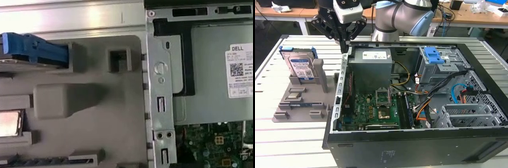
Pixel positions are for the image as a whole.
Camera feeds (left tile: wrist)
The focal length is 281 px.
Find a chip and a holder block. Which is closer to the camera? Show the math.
Chip: pixel (7, 124), depth ~ 35.5 cm
Holder block: pixel (55, 109), depth ~ 23.0 cm
Depths: 23.0 < 35.5
Answer: holder block
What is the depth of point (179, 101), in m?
0.22
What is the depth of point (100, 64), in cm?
37.1
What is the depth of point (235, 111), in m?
0.22
